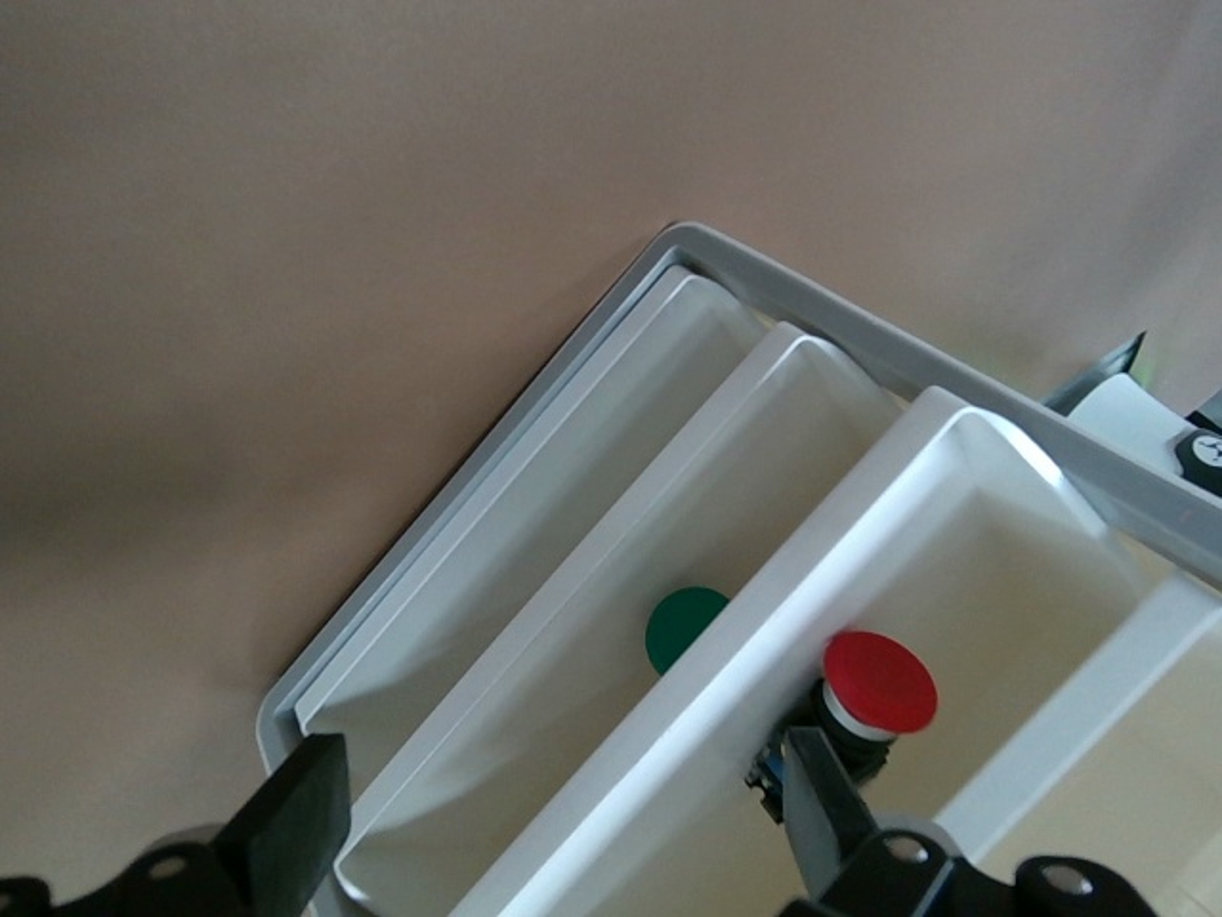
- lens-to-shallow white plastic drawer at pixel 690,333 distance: 298 millimetres
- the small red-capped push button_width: 36 millimetres
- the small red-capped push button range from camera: 242 millimetres
